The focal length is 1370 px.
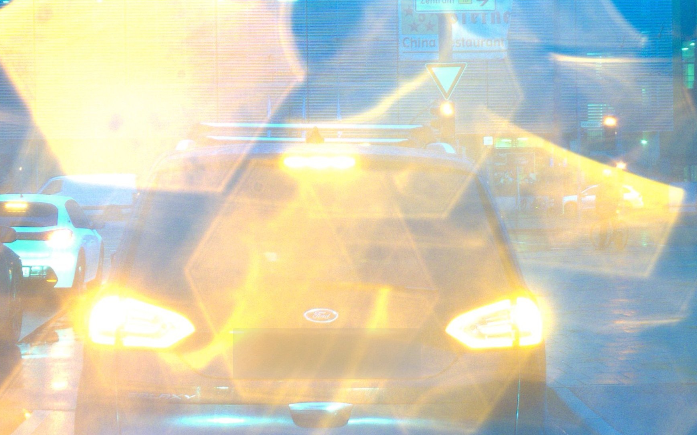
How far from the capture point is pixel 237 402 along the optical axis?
4.70 meters

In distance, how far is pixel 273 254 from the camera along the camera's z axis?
186 inches

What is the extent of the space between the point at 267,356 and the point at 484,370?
75 cm

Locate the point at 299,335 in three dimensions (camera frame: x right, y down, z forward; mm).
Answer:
(-169, 403, 4725)

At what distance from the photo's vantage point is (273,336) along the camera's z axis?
472cm

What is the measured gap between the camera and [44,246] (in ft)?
58.4

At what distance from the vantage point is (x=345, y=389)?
15.4 ft

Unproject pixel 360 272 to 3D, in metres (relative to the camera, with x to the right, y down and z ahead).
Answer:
(0.04, 0.19, 4.74)

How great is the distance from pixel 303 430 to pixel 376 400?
10.6 inches

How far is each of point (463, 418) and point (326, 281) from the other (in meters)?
0.68

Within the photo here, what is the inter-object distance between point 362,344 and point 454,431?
0.43 meters

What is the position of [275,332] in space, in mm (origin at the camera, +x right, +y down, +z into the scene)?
(-251, 392, 4729)

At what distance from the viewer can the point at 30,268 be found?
58.2ft

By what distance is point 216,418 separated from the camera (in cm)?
470

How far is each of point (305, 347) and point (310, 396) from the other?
169 mm

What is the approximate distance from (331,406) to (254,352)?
0.32 m

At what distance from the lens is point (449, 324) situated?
4.69 meters

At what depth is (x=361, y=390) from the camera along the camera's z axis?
4.71 m
